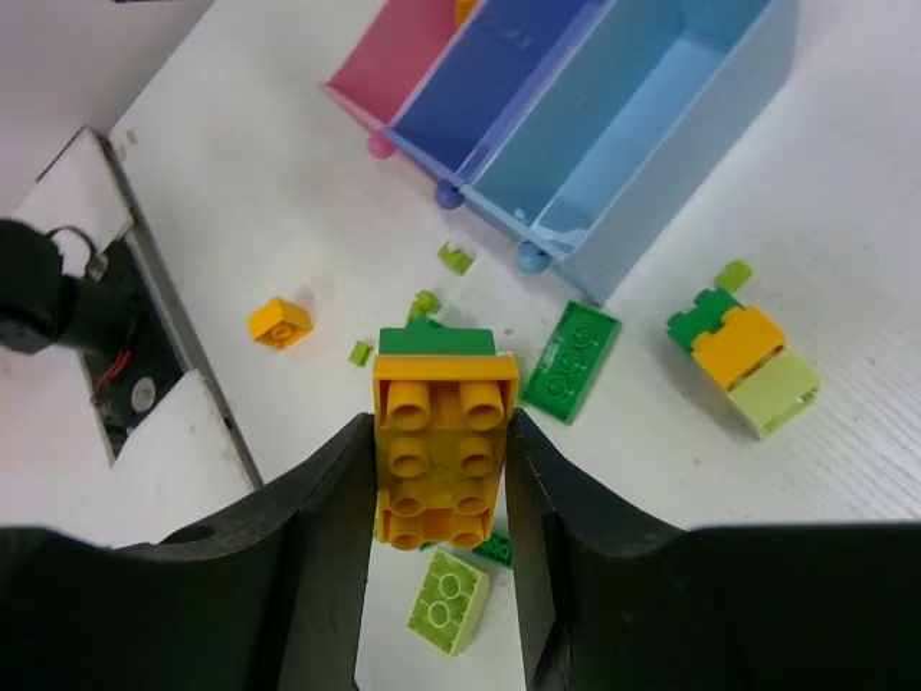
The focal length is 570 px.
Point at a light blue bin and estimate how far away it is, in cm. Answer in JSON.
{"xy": [669, 78], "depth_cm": 33.6}
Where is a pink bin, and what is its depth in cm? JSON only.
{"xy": [410, 32], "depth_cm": 38.8}
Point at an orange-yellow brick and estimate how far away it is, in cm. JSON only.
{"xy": [442, 406], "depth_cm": 13.2}
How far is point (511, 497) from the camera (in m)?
0.123
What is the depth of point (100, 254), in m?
0.571
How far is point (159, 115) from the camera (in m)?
0.596
